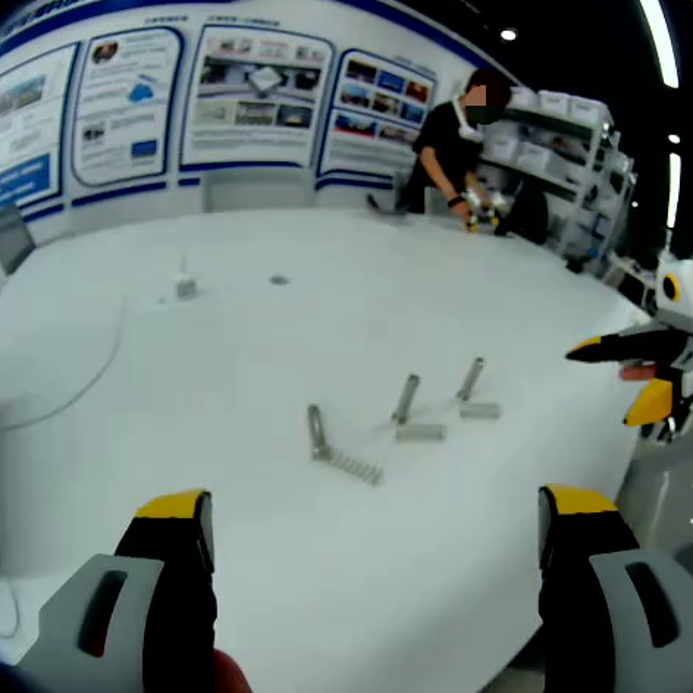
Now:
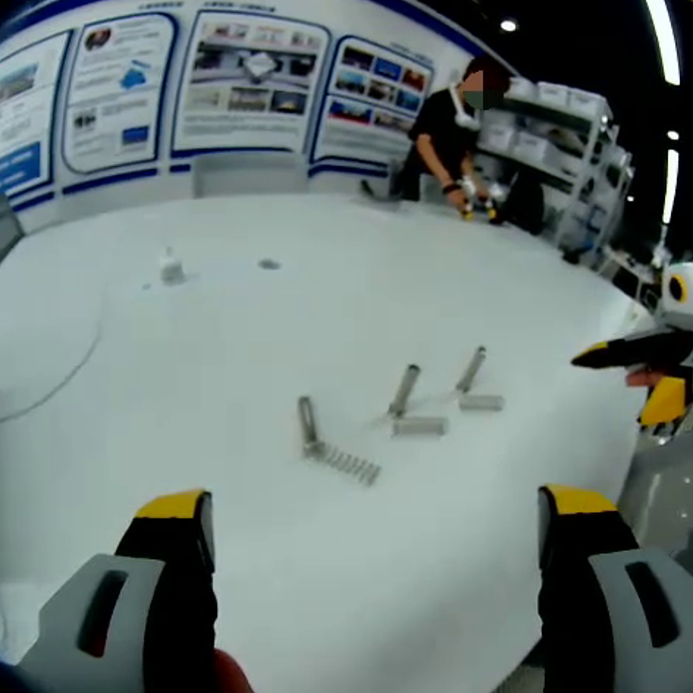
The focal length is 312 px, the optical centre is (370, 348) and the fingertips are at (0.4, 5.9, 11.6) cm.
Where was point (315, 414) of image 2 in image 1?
[323, 421]
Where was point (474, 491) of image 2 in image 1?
[474, 492]
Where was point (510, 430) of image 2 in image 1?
[508, 436]
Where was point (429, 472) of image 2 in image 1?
[430, 474]
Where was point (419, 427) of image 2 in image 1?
[420, 433]
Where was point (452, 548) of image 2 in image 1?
[453, 546]
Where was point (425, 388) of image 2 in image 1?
[425, 396]
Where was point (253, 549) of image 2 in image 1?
[259, 550]
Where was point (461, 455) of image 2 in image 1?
[462, 460]
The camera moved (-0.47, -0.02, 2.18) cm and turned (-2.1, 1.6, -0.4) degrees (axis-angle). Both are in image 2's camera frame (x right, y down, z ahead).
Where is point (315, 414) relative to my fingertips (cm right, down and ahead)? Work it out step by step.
Same point in image 1: (323, 421)
Lens distortion: small
Without the rotation = (323, 421) rotated by (2.1, -1.6, 0.4) degrees = (314, 409)
Parallax in y = 409 - 414 = -5 px, too small to triangulate
Estimated depth ≈ 27.9 cm
Right of the camera ≈ -5.1 cm
Down from the camera ≈ 6.0 cm
From the fingertips = (right, down, depth) - fingertips = (-5.1, 6.0, 27.9) - (0.4, 5.9, 11.6) = (-5.5, 0.1, 16.3) cm
Between the fingers? no
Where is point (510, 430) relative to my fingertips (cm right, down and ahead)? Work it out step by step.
Same point in image 1: (508, 436)
Lens distortion: large, but it has little effect on this depth
Without the rotation = (508, 436) rotated by (2.1, -1.6, 0.4) degrees = (496, 424)
Parallax in x = 496 - 510 = -14 px
Pixels from centre = 496 - 370 = 126 px
Depth = (focal length × move right - pixels from centre × move ahead) / parallax = (312 × (-0.47) - 126 × 2.18) / (-14) = (-146.64 - 274.68) / (-14) = -421.32 / (-14) = 30.1 cm
Right of the camera ≈ 14.9 cm
Down from the camera ≈ 8.8 cm
From the fingertips = (right, down, depth) - fingertips = (14.9, 8.8, 30.1) - (0.4, 5.9, 11.6) = (14.5, 2.9, 18.5) cm
Between the fingers? no
